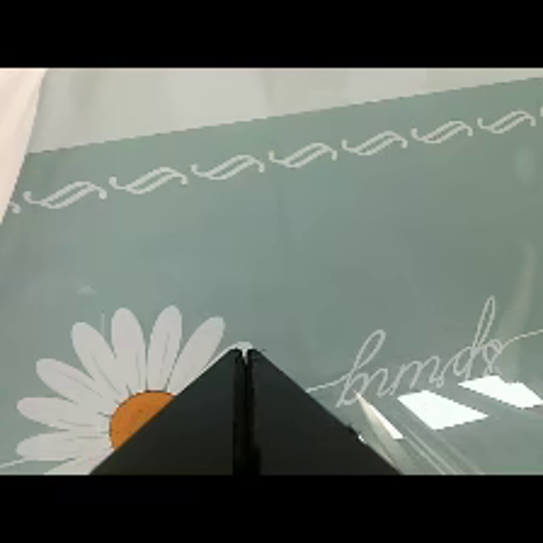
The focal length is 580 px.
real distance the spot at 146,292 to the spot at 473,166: 17.0cm.
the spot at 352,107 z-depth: 26.5cm.
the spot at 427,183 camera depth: 28.3cm.
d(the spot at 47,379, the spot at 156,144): 11.4cm.
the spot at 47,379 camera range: 25.9cm.
